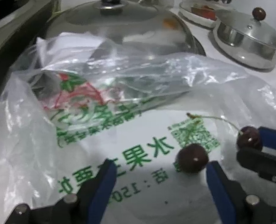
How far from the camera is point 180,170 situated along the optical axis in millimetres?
157

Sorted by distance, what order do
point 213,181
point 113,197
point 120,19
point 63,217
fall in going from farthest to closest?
point 120,19 → point 113,197 → point 213,181 → point 63,217

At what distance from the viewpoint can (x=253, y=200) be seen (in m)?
0.065

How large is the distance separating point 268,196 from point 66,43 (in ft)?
0.825

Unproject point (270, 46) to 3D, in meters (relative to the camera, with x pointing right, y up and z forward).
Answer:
(0.212, 0.113, 0.223)

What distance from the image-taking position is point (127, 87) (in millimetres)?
171

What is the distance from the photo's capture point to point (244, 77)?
152 mm

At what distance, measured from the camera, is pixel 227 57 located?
0.297m

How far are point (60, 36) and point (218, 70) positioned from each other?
0.159m

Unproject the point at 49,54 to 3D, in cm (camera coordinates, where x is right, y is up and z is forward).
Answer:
(-8.3, 5.3, 14.7)

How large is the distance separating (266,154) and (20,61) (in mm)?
210

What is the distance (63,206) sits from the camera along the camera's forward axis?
0.232 feet

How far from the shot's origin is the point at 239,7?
469mm

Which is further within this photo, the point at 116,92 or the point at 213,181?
the point at 116,92

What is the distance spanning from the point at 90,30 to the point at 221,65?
166 mm

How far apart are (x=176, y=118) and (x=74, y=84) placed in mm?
112

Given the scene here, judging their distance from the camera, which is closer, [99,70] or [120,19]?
[99,70]

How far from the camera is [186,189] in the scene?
0.144 m

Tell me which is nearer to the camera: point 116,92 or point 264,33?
point 116,92

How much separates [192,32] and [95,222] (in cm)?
39.0

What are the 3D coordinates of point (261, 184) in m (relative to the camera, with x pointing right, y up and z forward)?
(0.124, -0.074, 0.141)

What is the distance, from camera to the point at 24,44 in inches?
10.18

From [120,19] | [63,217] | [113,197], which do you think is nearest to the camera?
[63,217]
